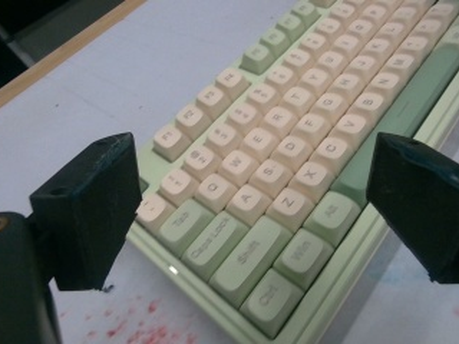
> Is this statement true or false: the green space bar is not to the right of the Ctrl key @ column 274, row 297? Return JSON.
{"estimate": "false"}
> After rotating the image 180 degrees, is the Ctrl key @ column 274, row 297 on the right or left of the green space bar? Return JSON.
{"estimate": "right"}
> If the picture loses rows of pixels from its bottom, does the Ctrl key @ column 274, row 297 outlast the green space bar? Return JSON.
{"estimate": "no"}
